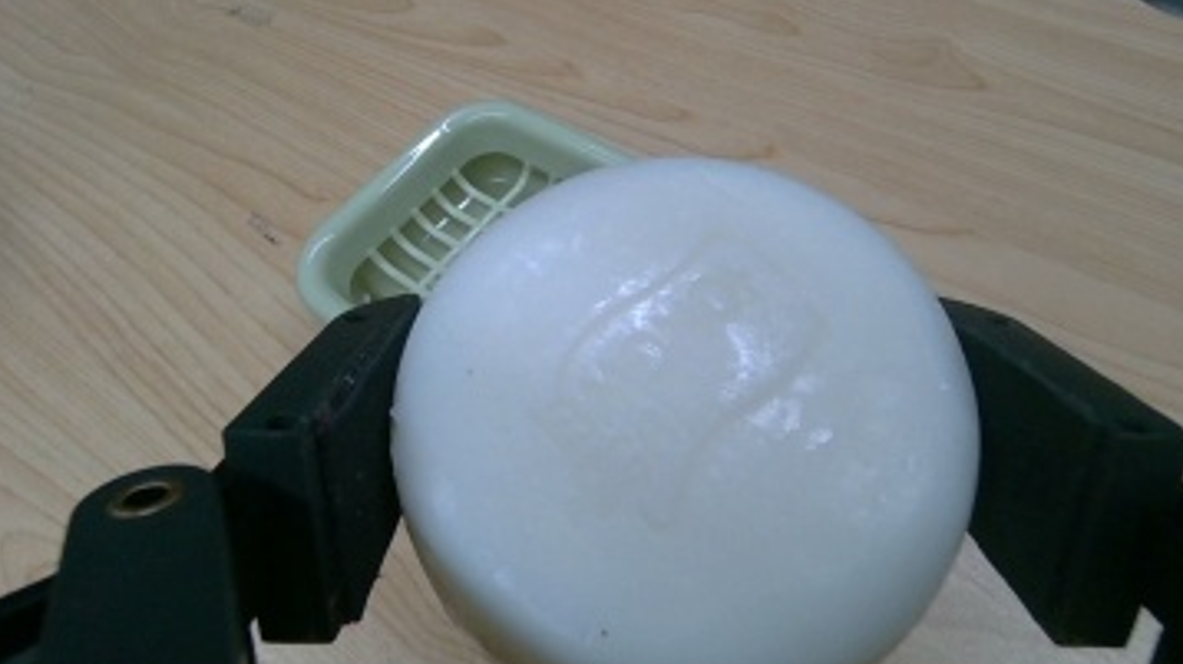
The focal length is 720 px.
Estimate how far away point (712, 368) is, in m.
0.072
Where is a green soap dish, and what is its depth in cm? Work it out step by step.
Position in the image: (497, 150)
Edges: (301, 296), (556, 124)
Size in pixels = √((556 - 301)² + (296 - 124)²) = 308 px
Physical size ≈ 8.5 cm
Distance from the camera = focal length · physical size / size in pixels = 720 · 8.5 / 308 = 19.9 cm
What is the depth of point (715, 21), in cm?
27.2
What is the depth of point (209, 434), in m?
0.202
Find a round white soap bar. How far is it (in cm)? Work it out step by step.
Position in the image: (688, 417)
Edges: (394, 436), (976, 436)
Size in pixels = 976 - 394 = 582 px
Physical size ≈ 6.0 cm
Distance from the camera = focal length · physical size / size in pixels = 720 · 6.0 / 582 = 7.4 cm
